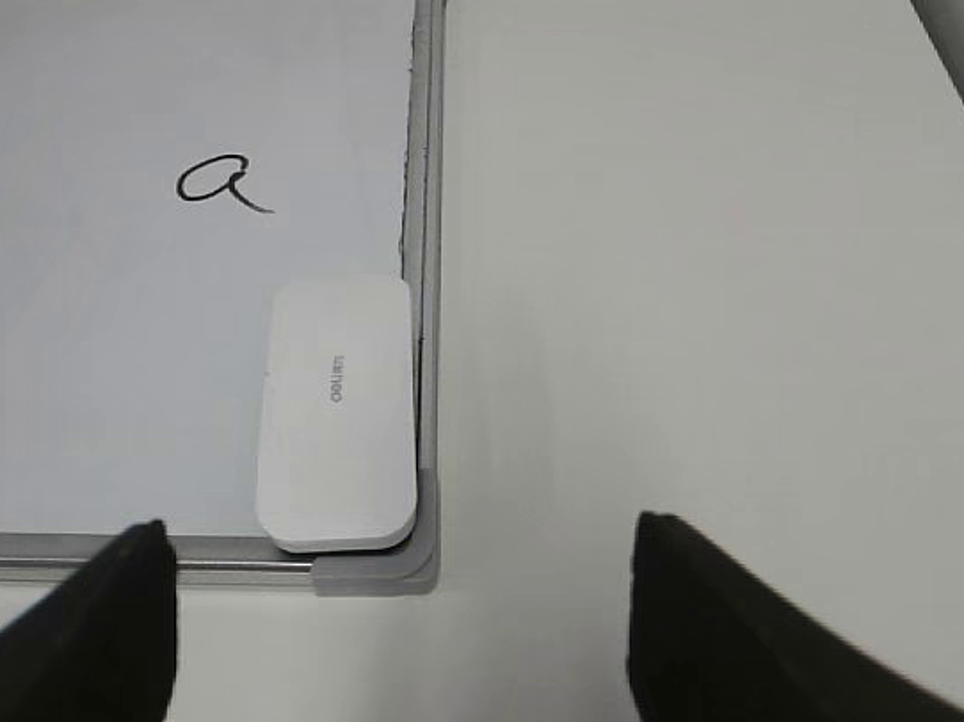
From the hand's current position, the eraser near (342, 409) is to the left.
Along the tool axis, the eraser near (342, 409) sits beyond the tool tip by 21 cm.
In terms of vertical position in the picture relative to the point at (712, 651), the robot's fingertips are further up.
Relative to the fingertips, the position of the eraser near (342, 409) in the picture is higher.
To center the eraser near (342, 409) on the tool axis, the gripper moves 2 cm left and 8 cm down.
